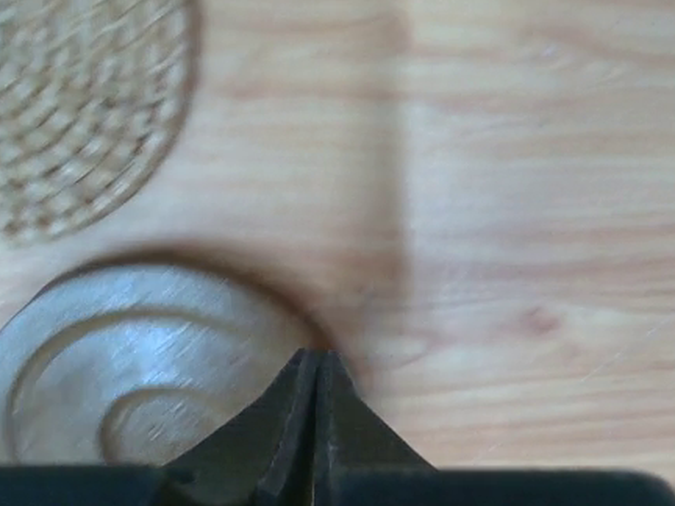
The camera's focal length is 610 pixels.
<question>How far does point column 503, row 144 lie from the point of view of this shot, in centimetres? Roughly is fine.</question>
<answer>15</answer>
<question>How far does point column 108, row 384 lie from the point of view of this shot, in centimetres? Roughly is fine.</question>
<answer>17</answer>
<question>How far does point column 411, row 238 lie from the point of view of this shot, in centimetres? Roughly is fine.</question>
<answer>16</answer>
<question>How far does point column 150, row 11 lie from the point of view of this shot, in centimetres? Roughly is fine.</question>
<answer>14</answer>
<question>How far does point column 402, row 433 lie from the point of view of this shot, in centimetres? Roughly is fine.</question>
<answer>18</answer>
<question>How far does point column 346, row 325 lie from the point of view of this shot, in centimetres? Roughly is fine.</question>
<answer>17</answer>
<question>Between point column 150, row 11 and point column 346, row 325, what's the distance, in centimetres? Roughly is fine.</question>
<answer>9</answer>
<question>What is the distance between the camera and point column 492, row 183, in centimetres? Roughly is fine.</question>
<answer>15</answer>
